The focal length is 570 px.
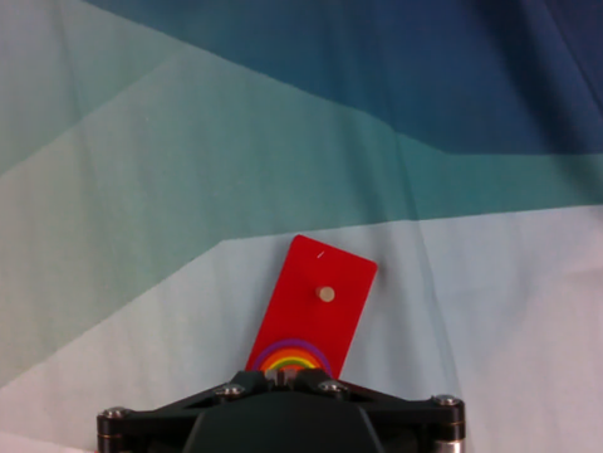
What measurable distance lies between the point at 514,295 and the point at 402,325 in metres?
0.079

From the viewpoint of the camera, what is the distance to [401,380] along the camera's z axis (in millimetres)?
383

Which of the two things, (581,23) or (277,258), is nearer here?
(277,258)

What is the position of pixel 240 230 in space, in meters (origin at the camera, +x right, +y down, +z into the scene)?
(-0.042, 0.003, 0.386)

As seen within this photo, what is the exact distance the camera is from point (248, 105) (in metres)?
0.394

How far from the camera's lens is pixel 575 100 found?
1.331 ft

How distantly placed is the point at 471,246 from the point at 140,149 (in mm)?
237

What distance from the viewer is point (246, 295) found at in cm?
38.3

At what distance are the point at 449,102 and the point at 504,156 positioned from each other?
0.054 metres

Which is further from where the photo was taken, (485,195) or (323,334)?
(485,195)

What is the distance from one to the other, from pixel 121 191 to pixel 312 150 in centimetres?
13.4

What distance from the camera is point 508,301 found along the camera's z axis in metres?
0.392

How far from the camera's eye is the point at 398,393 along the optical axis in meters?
0.382

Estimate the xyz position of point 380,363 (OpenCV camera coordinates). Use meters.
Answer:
(0.053, 0.092, 0.383)

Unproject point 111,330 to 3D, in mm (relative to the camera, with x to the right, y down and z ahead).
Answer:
(-127, 69, 376)

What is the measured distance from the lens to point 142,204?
38.4 centimetres

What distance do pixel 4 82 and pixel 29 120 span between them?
1.25 inches

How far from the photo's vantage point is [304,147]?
39.4 centimetres

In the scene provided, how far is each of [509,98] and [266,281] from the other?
0.695ft

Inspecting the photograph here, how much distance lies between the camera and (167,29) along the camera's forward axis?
396 millimetres

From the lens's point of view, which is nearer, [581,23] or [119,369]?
[119,369]
